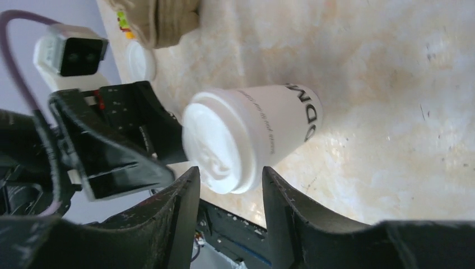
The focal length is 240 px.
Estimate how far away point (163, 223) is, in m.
0.071
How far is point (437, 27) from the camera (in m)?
0.160
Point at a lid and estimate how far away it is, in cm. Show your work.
Location: (213, 133)
Edges: (202, 98), (229, 192)
Size in pixels = √((229 - 202)² + (192 - 98)²) = 98 px
Actual size ≈ 7.6 cm
Distance = focal length · actual size / size in pixels = 240 · 7.6 / 98 = 18.6 cm
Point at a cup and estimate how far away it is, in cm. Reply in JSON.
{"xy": [248, 124], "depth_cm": 16.9}
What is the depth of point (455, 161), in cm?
17.4
